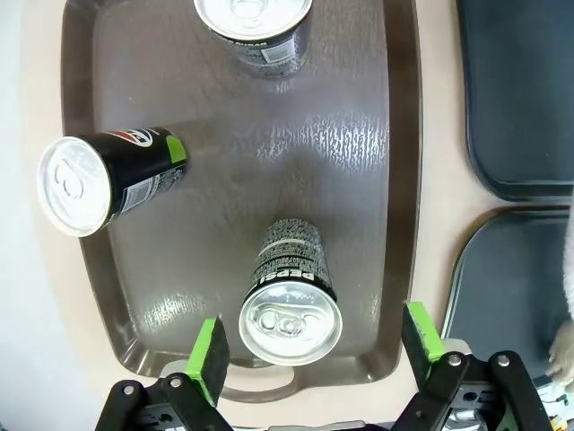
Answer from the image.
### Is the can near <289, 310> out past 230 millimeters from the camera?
No

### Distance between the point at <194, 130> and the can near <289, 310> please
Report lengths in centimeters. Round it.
Just about 17 centimeters.

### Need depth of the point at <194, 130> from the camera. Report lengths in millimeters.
I'd say 245 millimeters.

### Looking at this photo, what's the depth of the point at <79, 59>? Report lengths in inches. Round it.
Looks like 9 inches.

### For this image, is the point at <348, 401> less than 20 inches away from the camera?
Yes

